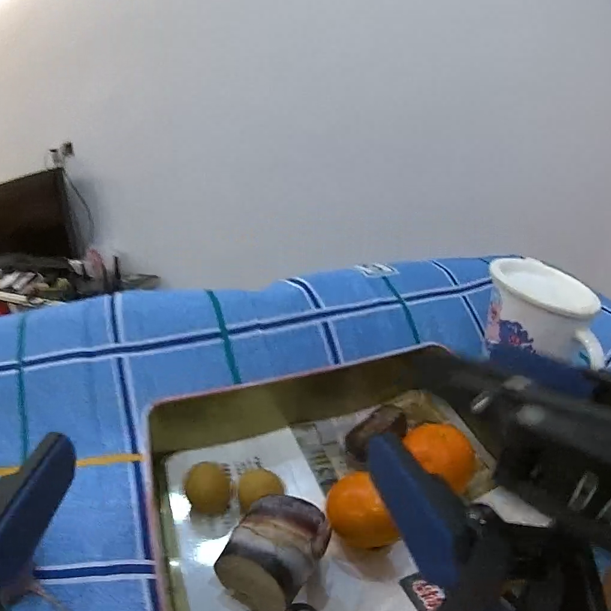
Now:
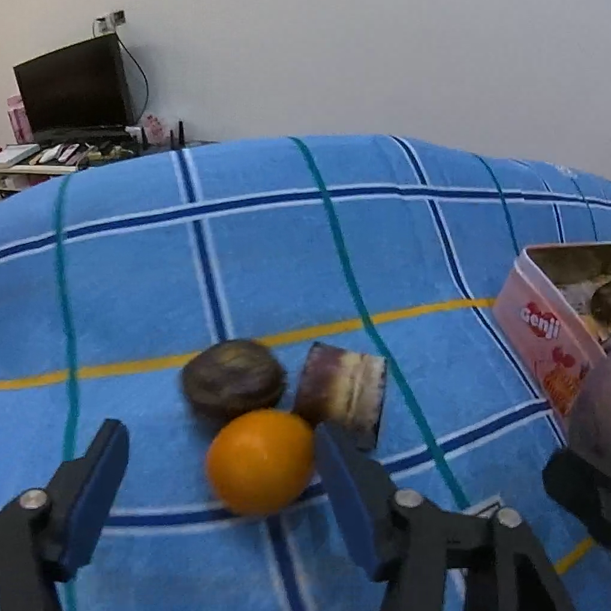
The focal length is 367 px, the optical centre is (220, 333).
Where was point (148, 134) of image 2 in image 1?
[89, 269]
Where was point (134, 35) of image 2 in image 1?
[80, 168]
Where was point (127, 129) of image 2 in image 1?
[71, 262]
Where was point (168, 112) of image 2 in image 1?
[108, 247]
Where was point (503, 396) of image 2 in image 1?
[99, 549]
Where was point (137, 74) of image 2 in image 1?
[81, 208]
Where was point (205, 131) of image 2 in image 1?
[139, 266]
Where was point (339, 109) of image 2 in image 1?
[258, 237]
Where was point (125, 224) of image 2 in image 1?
out of view
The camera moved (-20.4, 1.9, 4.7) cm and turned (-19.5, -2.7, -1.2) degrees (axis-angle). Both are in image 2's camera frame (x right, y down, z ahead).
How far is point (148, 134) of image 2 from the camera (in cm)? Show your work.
Match in image 1: (89, 269)
Lens distortion: too large to triangulate
Estimated depth ≈ 128.9 cm
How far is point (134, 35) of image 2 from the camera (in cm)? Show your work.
Match in image 1: (80, 168)
Lens distortion: too large to triangulate
Estimated depth ≈ 114.1 cm
